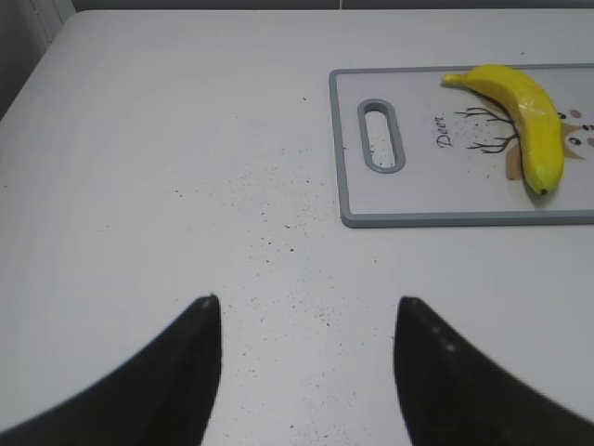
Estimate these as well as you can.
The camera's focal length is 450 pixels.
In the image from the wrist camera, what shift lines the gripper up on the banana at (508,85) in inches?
right 8.2 inches; up 1.0 inches

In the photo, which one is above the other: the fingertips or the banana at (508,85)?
the banana at (508,85)

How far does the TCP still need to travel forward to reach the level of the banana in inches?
roughly 15.1 inches

